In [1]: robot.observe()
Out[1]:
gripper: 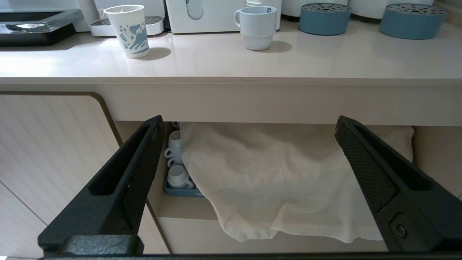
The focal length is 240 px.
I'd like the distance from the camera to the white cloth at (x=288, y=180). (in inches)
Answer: ~28.0 inches
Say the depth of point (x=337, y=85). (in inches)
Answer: ~16.0 inches
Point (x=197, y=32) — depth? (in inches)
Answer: ~24.1 inches
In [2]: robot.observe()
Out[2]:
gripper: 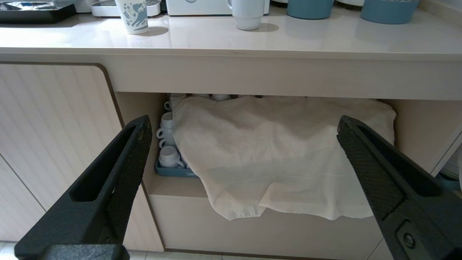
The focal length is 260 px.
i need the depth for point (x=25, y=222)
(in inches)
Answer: ~39.4 inches
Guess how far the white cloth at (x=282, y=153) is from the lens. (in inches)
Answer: ~31.5 inches
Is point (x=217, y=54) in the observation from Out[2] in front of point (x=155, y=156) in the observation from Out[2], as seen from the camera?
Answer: Yes
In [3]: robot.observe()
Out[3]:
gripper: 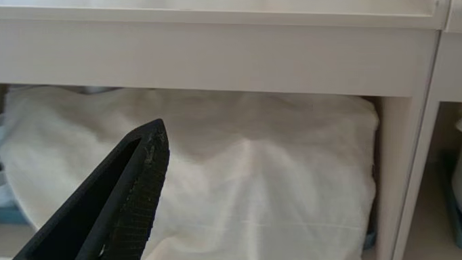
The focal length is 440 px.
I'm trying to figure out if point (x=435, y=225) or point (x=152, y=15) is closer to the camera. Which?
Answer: Point (x=152, y=15)
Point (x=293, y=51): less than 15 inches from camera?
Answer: No
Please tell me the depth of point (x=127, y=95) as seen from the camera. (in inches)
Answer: ~35.6 inches
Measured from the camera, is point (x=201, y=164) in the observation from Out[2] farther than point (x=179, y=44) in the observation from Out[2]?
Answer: Yes
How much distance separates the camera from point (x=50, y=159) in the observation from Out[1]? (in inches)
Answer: ~23.3 inches
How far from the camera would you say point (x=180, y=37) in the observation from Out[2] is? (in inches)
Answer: ~22.3 inches
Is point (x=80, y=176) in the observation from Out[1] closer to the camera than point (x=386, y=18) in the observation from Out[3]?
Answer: No
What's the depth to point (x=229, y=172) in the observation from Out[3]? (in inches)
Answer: ~30.3 inches
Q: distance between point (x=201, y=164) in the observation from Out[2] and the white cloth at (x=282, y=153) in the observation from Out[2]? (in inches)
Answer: ~10.3 inches
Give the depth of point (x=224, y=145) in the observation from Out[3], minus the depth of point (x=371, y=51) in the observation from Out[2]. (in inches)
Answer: 10.6 inches
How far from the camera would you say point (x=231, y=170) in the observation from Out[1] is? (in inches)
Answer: ~28.5 inches
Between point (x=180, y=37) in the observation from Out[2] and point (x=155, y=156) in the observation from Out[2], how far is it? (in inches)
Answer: ~18.0 inches
